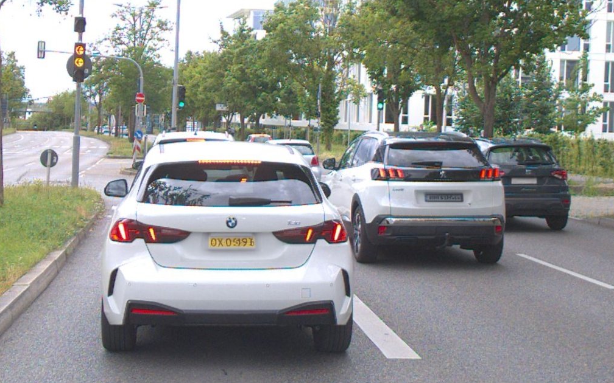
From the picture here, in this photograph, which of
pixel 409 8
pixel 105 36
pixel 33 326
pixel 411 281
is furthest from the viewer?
pixel 105 36

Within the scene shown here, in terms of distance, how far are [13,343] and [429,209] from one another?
213 inches

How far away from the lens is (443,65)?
4024cm

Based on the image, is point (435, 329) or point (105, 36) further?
point (105, 36)

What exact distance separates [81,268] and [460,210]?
4391 mm

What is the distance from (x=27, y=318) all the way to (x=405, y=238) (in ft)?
15.4

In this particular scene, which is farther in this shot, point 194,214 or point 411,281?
point 411,281

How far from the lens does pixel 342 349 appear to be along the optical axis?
22.3ft

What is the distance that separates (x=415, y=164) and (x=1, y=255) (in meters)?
4.64

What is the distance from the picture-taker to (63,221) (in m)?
13.9

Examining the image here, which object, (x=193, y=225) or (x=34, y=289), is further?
(x=34, y=289)

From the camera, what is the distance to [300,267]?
21.6 ft

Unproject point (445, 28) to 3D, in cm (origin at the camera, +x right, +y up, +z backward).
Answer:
(490, 554, -3516)

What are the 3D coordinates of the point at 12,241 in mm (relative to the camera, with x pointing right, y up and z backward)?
(-3507, -568, -11527)

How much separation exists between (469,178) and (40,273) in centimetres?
482

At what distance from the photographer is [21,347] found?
720 centimetres

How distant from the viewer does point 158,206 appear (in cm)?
649

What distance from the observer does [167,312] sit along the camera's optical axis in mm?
6421

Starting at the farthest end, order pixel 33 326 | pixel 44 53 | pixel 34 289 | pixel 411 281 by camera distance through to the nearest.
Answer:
pixel 44 53 > pixel 411 281 > pixel 34 289 > pixel 33 326

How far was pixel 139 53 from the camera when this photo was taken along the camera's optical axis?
64.1 metres

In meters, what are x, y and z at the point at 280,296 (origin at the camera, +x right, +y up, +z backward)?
(-0.18, -0.66, -6.51)

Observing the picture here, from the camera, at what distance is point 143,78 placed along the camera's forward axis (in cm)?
6421

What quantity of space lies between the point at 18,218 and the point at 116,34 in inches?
2537
